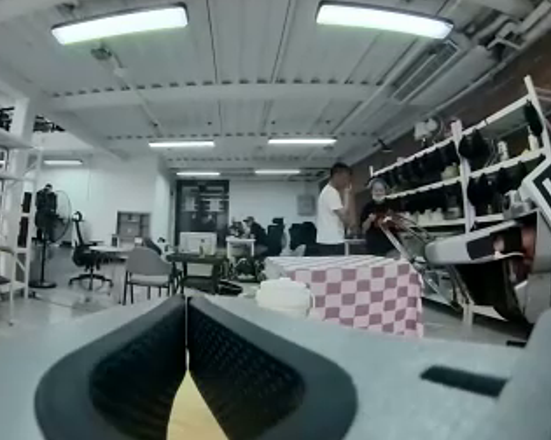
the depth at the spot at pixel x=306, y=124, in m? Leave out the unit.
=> 4.858
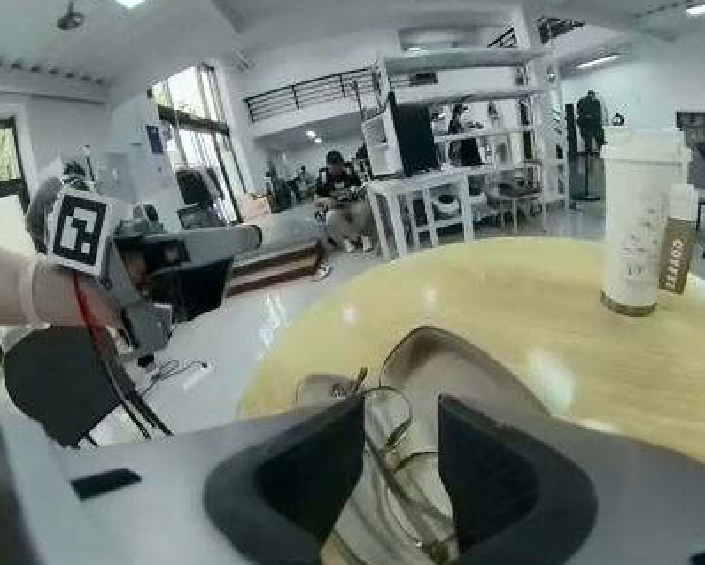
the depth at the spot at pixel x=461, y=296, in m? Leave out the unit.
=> 0.342
